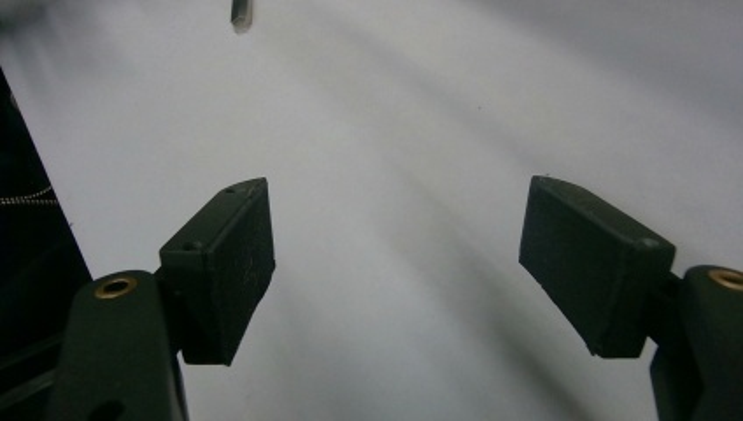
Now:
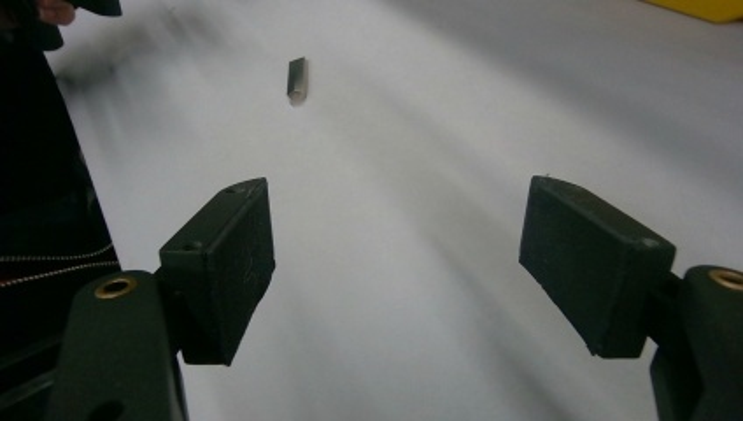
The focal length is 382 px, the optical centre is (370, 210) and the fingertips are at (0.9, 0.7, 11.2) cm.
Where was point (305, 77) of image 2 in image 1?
[250, 4]
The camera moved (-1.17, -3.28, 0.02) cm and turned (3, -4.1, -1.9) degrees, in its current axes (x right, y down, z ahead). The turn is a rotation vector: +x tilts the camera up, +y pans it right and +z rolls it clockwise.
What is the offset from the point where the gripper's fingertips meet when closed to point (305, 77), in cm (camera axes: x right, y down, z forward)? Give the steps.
Match in image 1: (250, 4)
Lens distortion: small
Corrected for the turn = (250, 4) rotated by (-3, 4.1, 1.9) degrees = (288, 29)
Disparity in y = 29 − 77 = -48 px
Pixels from centre = 29 − 210 = -181 px
Depth = (focal length × move down − pixels from centre × move ahead) ÷ disparity = (382 × (-3.28) − (-181) × 0.02) ÷ (-48) = (-1252.96 − (-3.62)) ÷ (-48) = -1249.34 ÷ (-48) = 26.0 cm
Right of the camera = (x − centre x) × depth ÷ focal length = (305 − 370) × 26.0 ÷ 382 = -4.4 cm
Down from the camera = (y − centre y) × depth ÷ focal length = (77 − 210) × 26.0 ÷ 382 = -9.1 cm
From the fingertips = (right, down, depth) − fingertips = (-4.4, -9.1, 26.0) − (0.9, 0.7, 11.2) = (-5.3, -9.8, 14.8) cm
Is that point where the fingertips would close? no
